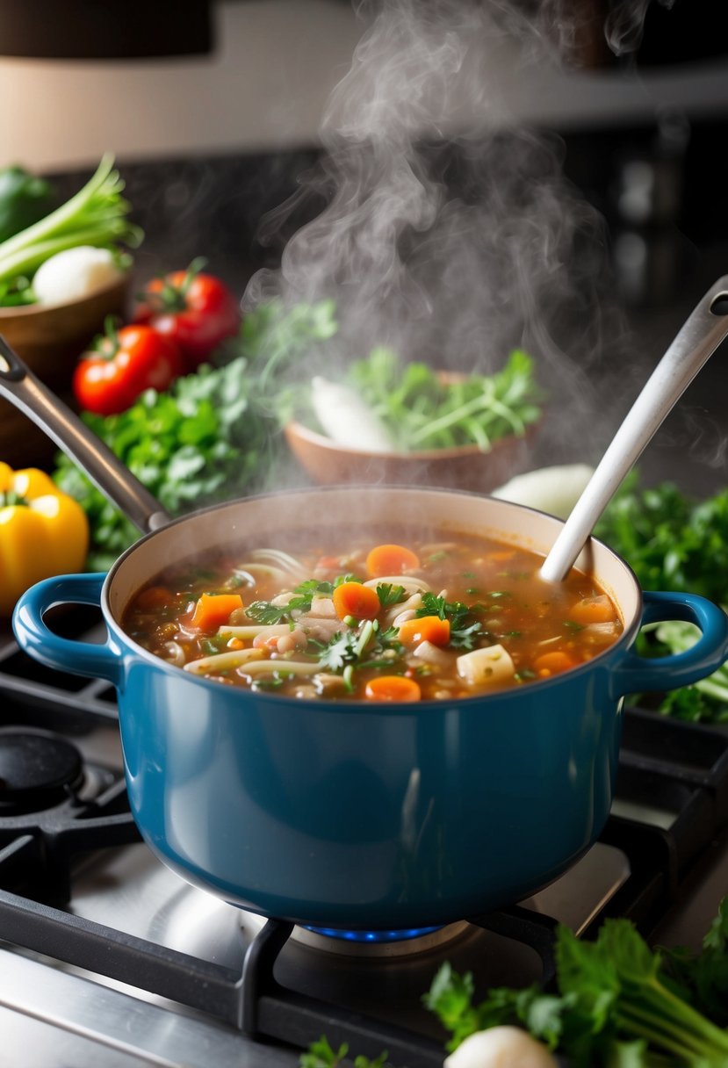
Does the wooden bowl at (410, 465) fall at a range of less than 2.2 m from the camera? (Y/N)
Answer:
Y
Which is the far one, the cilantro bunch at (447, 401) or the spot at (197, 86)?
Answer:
The spot at (197, 86)
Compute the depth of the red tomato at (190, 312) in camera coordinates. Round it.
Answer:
1.4 m
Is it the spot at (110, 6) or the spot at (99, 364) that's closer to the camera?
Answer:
The spot at (110, 6)
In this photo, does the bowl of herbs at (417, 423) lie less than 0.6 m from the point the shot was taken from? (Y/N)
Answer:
N
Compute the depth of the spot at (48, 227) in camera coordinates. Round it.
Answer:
1.4 m
